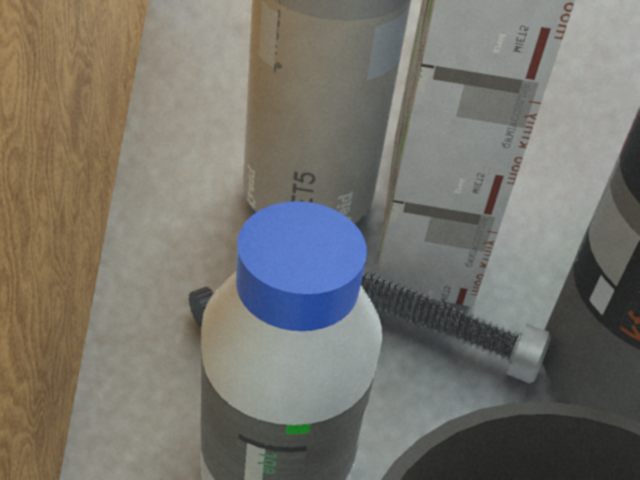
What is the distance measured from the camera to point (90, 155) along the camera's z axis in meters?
0.30

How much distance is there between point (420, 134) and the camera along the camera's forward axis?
10.98 inches

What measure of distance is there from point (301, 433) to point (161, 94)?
22.3 cm

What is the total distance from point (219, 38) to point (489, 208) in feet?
0.65

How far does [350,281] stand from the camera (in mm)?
202

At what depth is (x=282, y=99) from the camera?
11.98 inches

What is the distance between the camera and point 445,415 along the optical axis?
295 millimetres

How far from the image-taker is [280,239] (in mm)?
209

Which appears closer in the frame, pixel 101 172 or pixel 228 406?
pixel 228 406

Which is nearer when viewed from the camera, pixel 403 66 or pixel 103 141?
pixel 103 141

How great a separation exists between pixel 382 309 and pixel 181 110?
0.14 meters

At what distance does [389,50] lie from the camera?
0.30m

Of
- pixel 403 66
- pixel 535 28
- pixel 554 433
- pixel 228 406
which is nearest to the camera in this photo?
pixel 554 433

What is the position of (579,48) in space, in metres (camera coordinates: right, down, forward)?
(0.135, -0.099, 0.466)

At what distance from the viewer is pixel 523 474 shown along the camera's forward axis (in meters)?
0.20

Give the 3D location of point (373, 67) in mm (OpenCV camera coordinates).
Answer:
(18, -57, 296)

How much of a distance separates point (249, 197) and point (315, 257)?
0.483 ft
